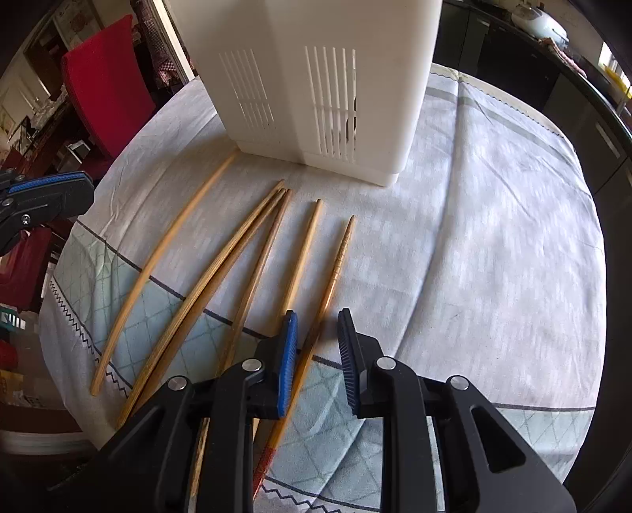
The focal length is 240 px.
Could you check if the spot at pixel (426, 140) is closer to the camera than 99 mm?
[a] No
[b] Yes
[a]

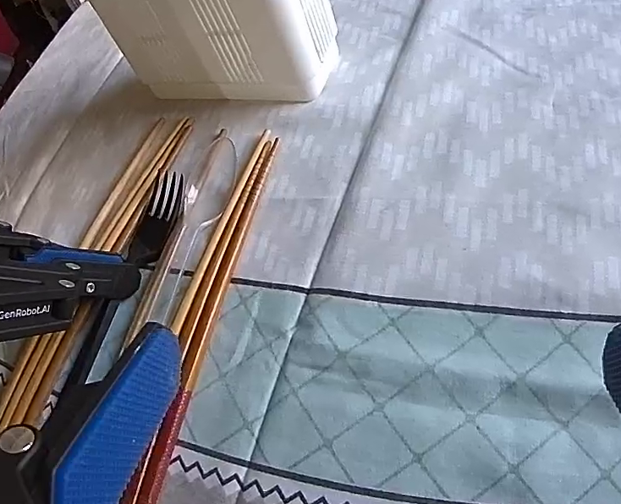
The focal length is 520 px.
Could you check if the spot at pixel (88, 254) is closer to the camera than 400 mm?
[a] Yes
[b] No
[a]

